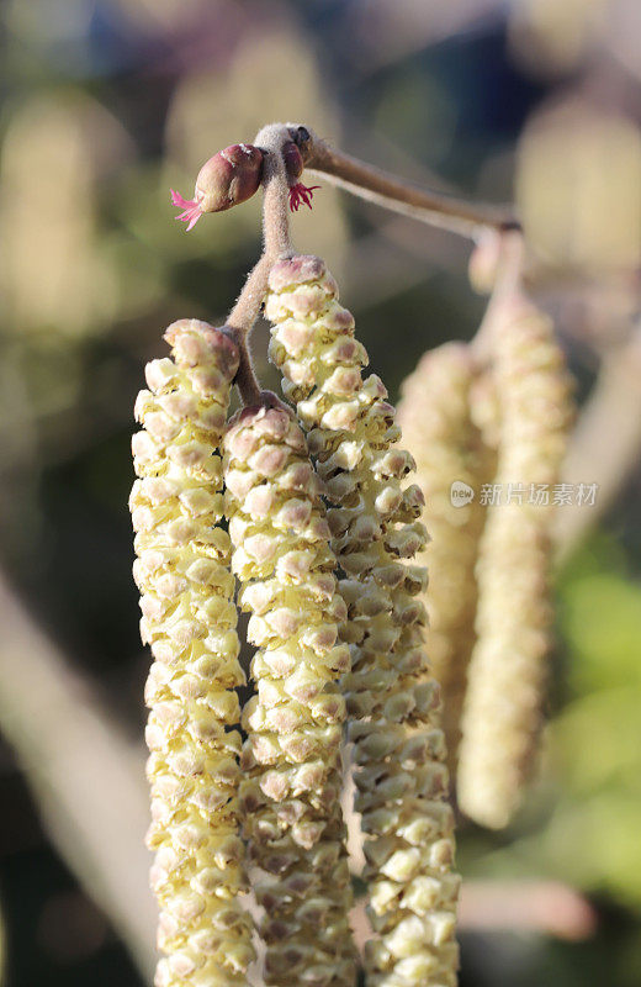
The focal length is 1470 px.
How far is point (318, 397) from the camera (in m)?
0.102
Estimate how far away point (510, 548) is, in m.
0.138
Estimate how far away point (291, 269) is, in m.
0.101
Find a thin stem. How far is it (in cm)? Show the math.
Location: (268, 257)
Endpoints: (243, 402), (280, 123)
Span in the image = √((280 − 243)² + (402 − 123)²) = 281 px
True span ≈ 2.0 cm
Depth = focal length × true span / span in the image = 1470 × 2.0 / 281 = 10.5 cm
